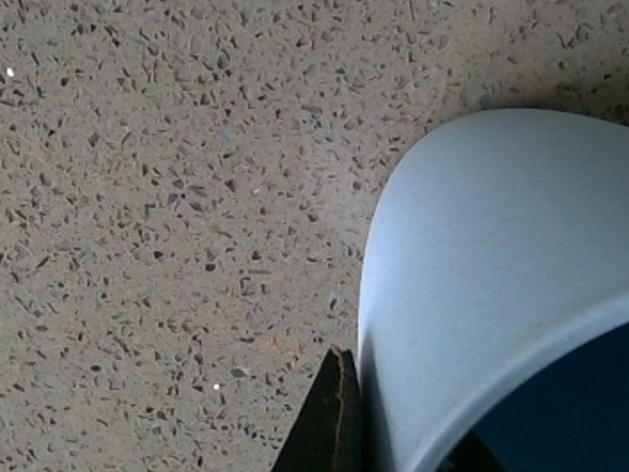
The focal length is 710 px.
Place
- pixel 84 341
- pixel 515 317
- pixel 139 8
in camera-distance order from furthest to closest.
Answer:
pixel 84 341
pixel 139 8
pixel 515 317

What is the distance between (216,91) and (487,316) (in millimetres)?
104

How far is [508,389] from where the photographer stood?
0.065m

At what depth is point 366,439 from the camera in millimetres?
84

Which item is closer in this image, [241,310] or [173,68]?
[173,68]

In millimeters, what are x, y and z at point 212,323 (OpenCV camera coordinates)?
(-26, 22, 179)

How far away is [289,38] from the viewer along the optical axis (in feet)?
0.517

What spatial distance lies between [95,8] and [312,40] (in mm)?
48

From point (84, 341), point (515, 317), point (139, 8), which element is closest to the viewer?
point (515, 317)

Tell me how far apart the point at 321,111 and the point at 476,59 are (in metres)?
0.037

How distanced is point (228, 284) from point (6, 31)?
7.7cm

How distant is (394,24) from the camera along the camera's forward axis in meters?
0.158

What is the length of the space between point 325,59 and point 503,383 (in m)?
0.109

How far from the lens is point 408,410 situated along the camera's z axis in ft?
0.242

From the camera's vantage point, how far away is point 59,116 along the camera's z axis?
0.160 meters

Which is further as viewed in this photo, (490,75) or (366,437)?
(490,75)

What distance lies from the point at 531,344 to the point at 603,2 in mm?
124

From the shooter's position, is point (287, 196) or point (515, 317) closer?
point (515, 317)

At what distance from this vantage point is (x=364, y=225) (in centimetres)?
17.3

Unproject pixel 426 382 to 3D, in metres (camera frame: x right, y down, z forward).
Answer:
(0.011, 0.015, 0.073)

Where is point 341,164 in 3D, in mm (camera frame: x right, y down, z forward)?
(6, -17, 168)

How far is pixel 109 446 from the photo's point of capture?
7.46 inches

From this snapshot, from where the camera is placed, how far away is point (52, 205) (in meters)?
0.166
